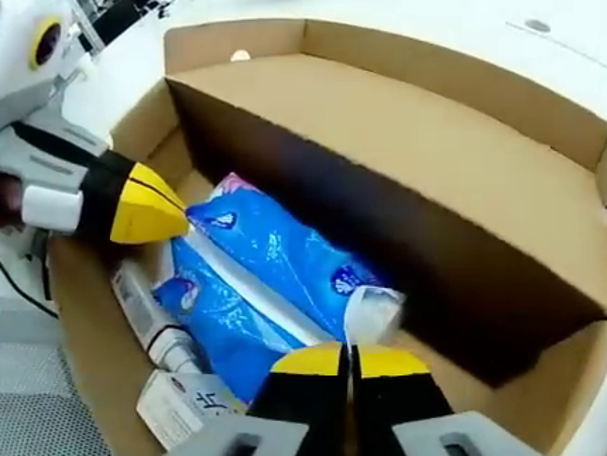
Of the tube at column 150, row 316 and the booklet at column 178, row 408, the one sitting further away is the tube.
In this image, the depth of the surface at column 486, row 212 is roughly 3.1 inches.
In this image, the depth of the surface at column 278, row 69 is roughly 8.2 inches.
Relative to the camera, the surface at column 189, row 401 sits at a depth of 4.3 inches.
The extra depth of the surface at column 246, row 290 over the surface at column 551, row 374 is 3.0 inches.
